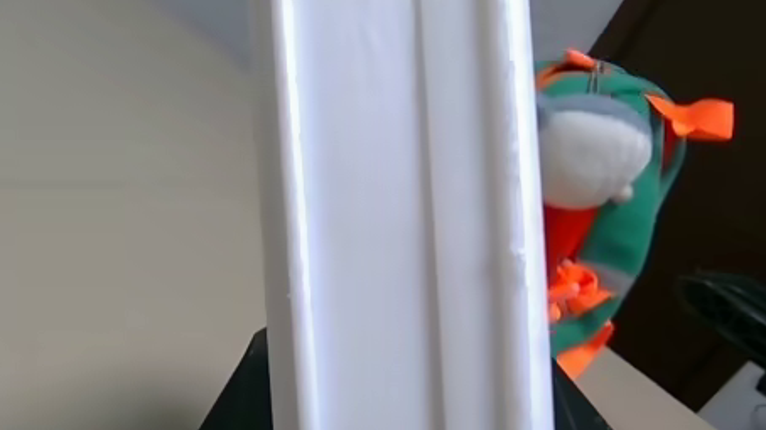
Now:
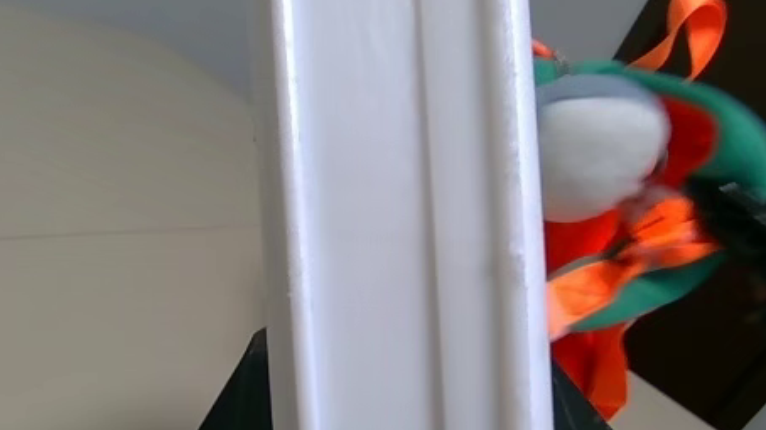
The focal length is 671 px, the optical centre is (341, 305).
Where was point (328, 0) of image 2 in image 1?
moved
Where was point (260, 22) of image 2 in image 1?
on the gripper
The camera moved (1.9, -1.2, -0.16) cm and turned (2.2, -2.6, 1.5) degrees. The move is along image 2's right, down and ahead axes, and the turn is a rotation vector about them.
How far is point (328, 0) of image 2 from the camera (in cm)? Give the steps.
Match in image 1: it moved, so can't triangulate
Depth ≈ 7.0 cm
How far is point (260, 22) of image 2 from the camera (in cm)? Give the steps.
Match in image 1: it moves with the camera, so can't triangulate
Depth ≈ 7.2 cm
